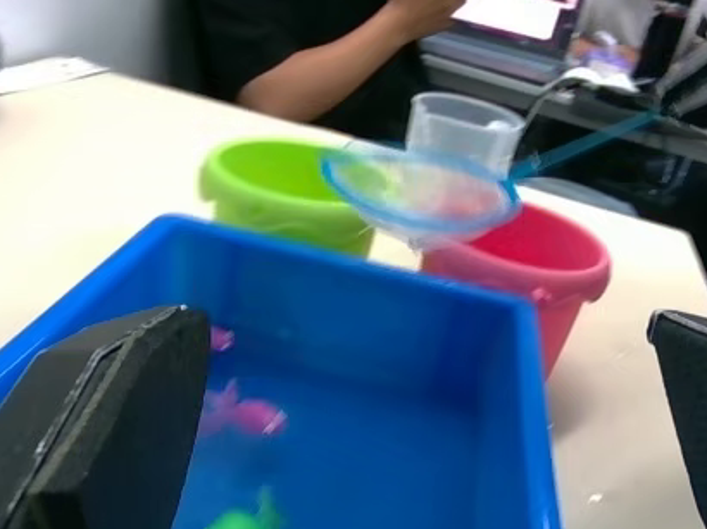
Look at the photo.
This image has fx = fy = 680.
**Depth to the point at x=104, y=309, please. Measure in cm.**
29.0

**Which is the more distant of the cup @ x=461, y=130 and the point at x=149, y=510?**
cup @ x=461, y=130

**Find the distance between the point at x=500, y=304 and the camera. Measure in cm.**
33.7

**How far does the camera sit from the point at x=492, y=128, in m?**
0.538

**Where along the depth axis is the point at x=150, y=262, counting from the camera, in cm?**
33.9

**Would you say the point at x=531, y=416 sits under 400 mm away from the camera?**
Yep

